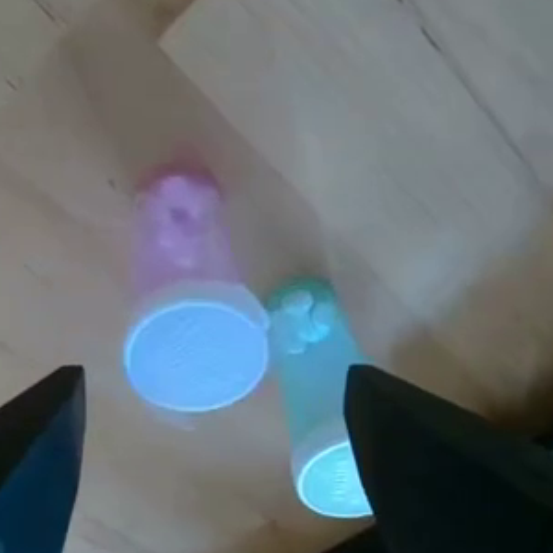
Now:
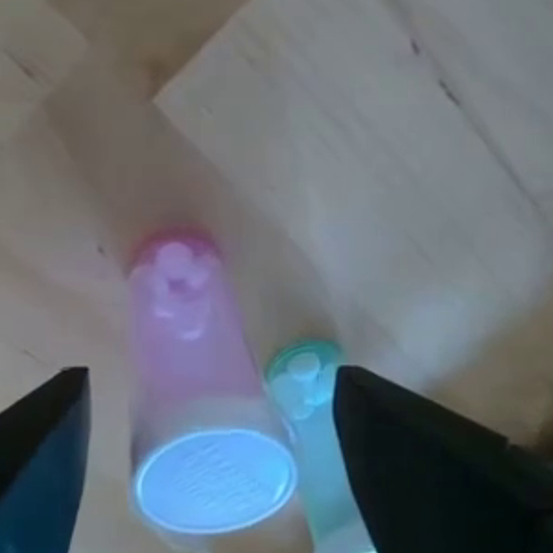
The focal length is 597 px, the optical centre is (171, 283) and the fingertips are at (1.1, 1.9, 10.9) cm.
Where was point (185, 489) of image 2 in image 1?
[169, 363]
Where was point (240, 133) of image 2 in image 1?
[238, 75]
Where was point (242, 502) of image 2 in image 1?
[222, 380]
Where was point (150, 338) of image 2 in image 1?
[152, 265]
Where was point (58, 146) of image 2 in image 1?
[73, 82]
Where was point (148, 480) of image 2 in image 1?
[135, 352]
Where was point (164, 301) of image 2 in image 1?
[168, 232]
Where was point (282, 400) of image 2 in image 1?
[275, 331]
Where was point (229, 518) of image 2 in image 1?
[210, 397]
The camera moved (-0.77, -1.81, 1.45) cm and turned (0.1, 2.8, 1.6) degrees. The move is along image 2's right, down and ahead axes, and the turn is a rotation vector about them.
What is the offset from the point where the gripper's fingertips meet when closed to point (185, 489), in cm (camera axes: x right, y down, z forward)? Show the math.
Match in image 1: (169, 363)
Lens distortion: small
With the camera's turn undone = (169, 363) rotated by (-0.1, -2.8, -1.6) degrees = (142, 365)
Parallax in y = 365 − 489 = -124 px
Pixels from centre = 365 − 283 = 82 px
Depth = (focal length × move down − pixels from centre × move ahead) / parallax = (597 × (-1.81) − 82 × 1.45) / (-124) = (-1080.57 − 118.9) / (-124) = -1199.47 / (-124) = 9.7 cm
Right of the camera = (x − centre x) × depth / focal length = (185 − 171) × 9.7 / 597 = 0.2 cm
Down from the camera = (y − centre y) × depth / focal length = (489 − 283) × 9.7 / 597 = 3.3 cm
Offset = (right, down, depth) − fingertips = (0.2, 3.3, 9.7) − (1.1, 1.9, 10.9) = (-0.9, 1.4, -1.2) cm
If I closed now, would that point be between the fingertips? yes
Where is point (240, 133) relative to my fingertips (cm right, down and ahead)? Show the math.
Match in image 1: (238, 75)
Lens distortion: small
With the camera's turn undone = (238, 75) rotated by (-0.1, -2.8, -1.6) degrees = (203, 76)
Parallax in y = 76 − 133 = -57 px
Pixels from centre = 76 − 283 = -207 px
Depth = (focal length × move down − pixels from centre × move ahead) / parallax = (597 × (-1.81) − (-207) × 1.45) / (-57) = (-1080.57 − (-300.15)) / (-57) = -780.42 / (-57) = 13.7 cm
Right of the camera = (x − centre x) × depth / focal length = (240 − 171) × 13.7 / 597 = 1.6 cm
Down from the camera = (y − centre y) × depth / focal length = (133 − 283) × 13.7 / 597 = -3.4 cm
Offset = (right, down, depth) − fingertips = (1.6, -3.4, 13.7) − (1.1, 1.9, 10.9) = (0.5, -5.3, 2.8) cm
If I closed now, would that point be between the fingertips? no
